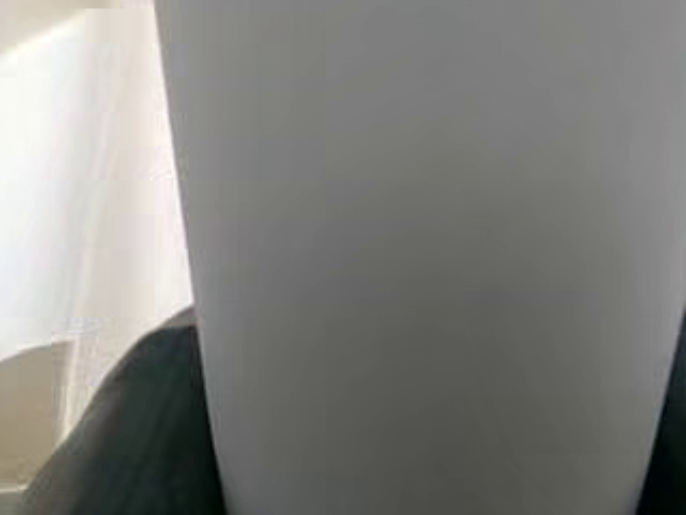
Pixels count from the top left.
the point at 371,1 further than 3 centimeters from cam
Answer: Yes.
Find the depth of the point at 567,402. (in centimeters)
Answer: Estimated at 5.8 centimeters.
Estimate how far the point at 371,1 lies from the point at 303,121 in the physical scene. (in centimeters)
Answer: I'd say 0.8 centimeters.
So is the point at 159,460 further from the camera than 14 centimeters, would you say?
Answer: No.
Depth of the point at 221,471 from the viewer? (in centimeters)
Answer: Maybe 6.9 centimeters.
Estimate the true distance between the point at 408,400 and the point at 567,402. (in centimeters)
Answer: It's about 1.1 centimeters.
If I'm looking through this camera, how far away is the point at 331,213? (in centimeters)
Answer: It's roughly 5.5 centimeters from the lens.
